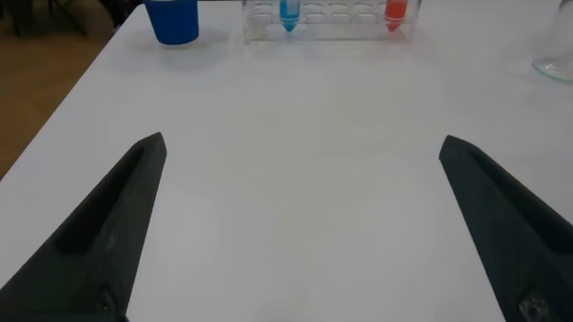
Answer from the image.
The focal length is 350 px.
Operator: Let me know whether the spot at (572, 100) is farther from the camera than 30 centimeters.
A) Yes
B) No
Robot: A
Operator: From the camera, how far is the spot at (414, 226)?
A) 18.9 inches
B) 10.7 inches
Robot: B
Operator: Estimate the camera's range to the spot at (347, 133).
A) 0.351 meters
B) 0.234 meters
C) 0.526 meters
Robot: A
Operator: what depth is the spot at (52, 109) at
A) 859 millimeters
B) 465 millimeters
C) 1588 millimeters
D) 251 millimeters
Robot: C
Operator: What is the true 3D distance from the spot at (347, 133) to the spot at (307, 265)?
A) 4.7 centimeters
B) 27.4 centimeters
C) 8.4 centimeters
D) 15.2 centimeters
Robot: D
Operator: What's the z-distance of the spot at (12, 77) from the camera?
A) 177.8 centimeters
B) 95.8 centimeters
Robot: A
